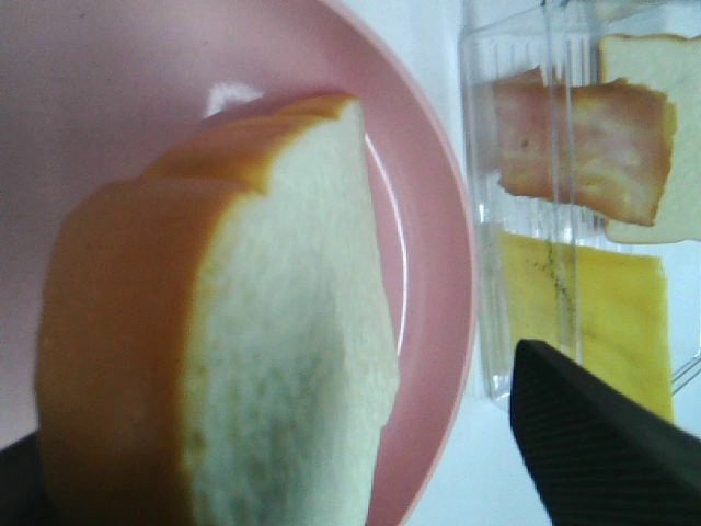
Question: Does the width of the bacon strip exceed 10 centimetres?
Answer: No

